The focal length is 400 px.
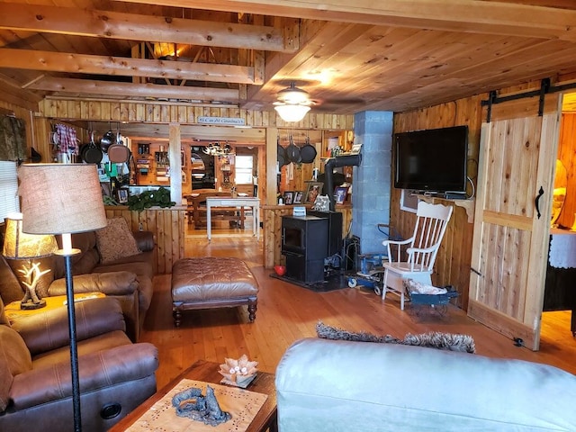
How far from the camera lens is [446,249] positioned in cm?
464

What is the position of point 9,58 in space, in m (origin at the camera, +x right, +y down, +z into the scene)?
(-2.41, -1.36, 3.44)

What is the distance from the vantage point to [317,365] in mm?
1026

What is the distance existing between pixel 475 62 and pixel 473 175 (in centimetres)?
154

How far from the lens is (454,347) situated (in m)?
1.23

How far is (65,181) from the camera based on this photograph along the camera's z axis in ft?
5.21

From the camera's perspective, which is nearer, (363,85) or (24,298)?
(24,298)

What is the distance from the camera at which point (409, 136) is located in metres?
4.82

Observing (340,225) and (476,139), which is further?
(340,225)

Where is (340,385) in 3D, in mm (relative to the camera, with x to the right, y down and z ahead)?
(133, 427, 999)

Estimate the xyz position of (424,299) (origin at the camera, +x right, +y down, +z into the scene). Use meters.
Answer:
(1.32, 0.81, 3.84)

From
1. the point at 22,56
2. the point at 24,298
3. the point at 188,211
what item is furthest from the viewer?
the point at 188,211

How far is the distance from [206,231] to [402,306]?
575cm

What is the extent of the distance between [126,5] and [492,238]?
14.0 ft

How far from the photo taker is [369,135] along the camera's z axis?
5480 mm

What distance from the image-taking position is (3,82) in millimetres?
3844

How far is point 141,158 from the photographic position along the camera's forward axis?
10.5 m

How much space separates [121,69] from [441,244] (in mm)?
3949

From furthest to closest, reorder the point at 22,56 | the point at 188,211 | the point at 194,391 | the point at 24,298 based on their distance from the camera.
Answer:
the point at 188,211 → the point at 22,56 → the point at 24,298 → the point at 194,391

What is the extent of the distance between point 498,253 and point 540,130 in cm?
117

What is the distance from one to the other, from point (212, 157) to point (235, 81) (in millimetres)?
8255

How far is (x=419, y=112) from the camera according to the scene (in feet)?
16.6
